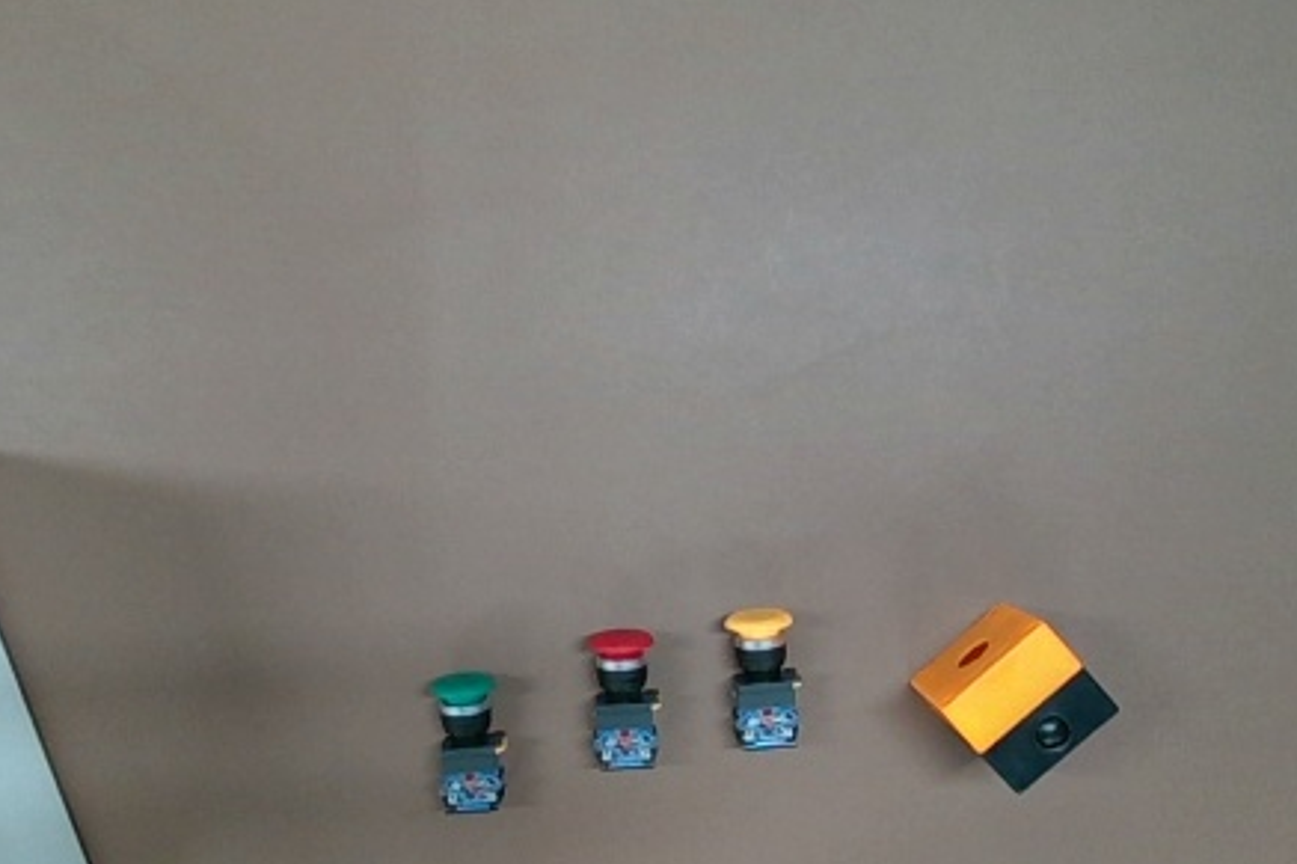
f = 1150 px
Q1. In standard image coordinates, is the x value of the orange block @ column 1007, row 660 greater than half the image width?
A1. Yes.

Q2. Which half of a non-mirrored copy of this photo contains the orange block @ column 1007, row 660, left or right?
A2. Right.

